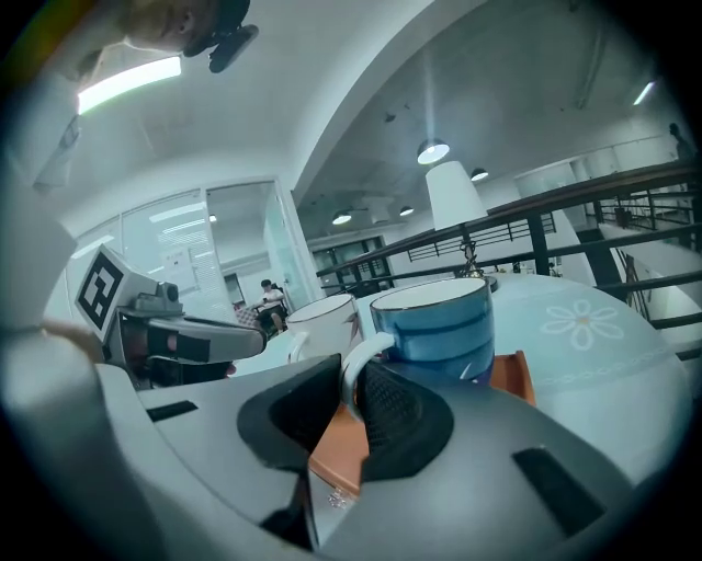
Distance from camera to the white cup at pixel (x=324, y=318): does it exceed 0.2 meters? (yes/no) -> No.
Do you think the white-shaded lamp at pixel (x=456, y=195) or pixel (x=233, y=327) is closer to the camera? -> Pixel (x=233, y=327).
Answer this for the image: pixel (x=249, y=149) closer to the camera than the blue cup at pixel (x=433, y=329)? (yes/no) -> No.
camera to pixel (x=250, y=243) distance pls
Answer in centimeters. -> Roughly 372.8 centimeters.
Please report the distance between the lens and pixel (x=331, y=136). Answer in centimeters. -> Roughly 124.5 centimeters.
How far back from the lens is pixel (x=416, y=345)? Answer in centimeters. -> Roughly 9.0 centimeters.
